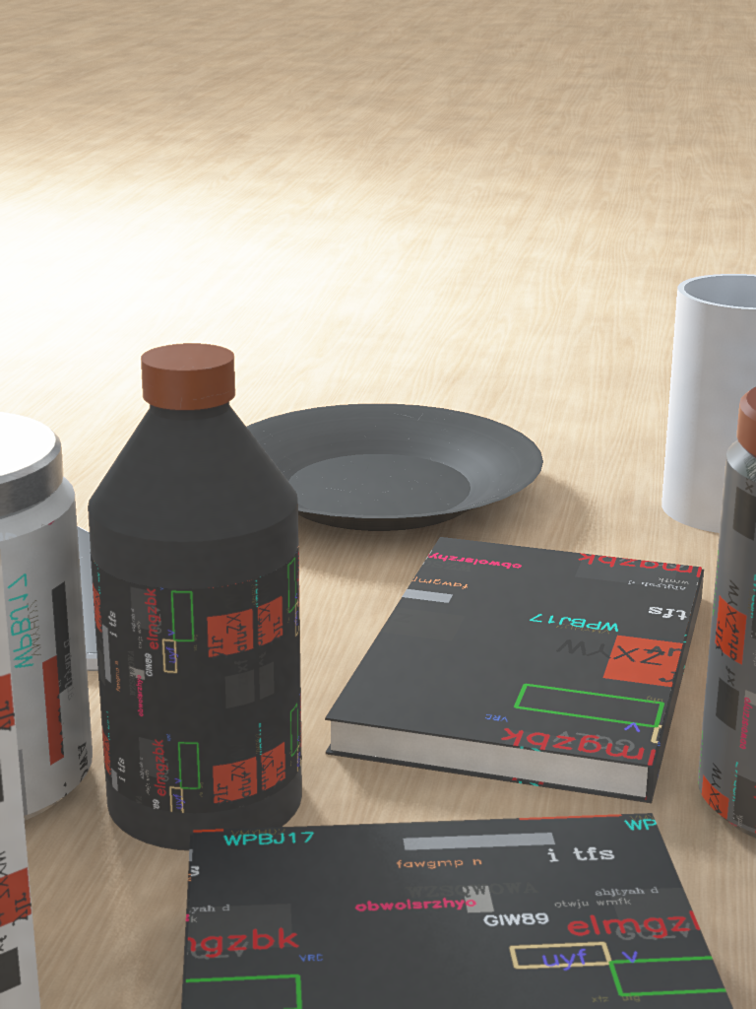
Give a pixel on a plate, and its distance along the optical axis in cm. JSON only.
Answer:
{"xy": [395, 463], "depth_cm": 89.6}

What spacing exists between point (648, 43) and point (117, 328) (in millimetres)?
1770

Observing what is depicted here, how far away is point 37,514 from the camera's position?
21.49 inches

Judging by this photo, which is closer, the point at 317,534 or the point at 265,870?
the point at 265,870

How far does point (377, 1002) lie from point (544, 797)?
16.3cm

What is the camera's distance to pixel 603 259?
52.73 inches

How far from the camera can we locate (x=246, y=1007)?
0.444 meters

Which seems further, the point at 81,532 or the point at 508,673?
the point at 81,532

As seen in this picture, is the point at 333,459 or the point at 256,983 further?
the point at 333,459

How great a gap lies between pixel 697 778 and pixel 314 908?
0.183 meters

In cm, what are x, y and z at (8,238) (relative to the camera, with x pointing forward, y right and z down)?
(139.7, -31.0, -22.2)

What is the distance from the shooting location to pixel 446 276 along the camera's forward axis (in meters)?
1.287

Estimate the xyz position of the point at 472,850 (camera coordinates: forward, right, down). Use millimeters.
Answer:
(512, 29, 106)

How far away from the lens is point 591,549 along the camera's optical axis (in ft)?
2.626

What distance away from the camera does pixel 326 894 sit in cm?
49.1

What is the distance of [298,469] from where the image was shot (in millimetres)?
886

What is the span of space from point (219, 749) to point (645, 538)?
32.7 centimetres

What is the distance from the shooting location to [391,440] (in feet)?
3.005
